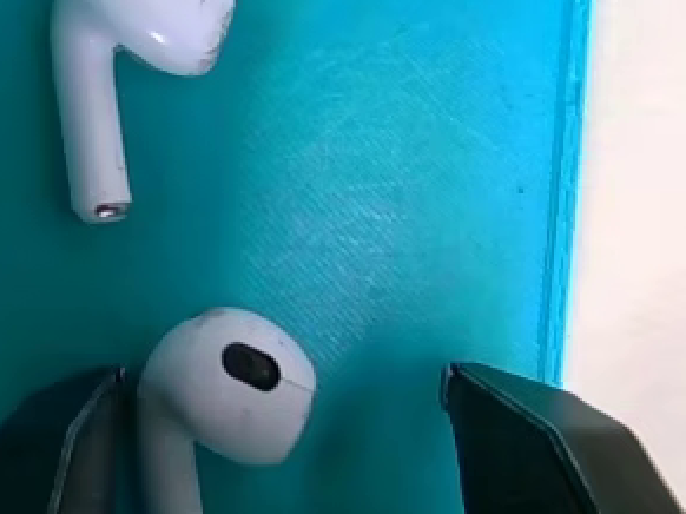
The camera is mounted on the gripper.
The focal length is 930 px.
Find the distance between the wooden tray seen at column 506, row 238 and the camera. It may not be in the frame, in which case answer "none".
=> none
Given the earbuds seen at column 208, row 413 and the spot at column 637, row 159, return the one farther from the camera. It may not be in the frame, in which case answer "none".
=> The spot at column 637, row 159
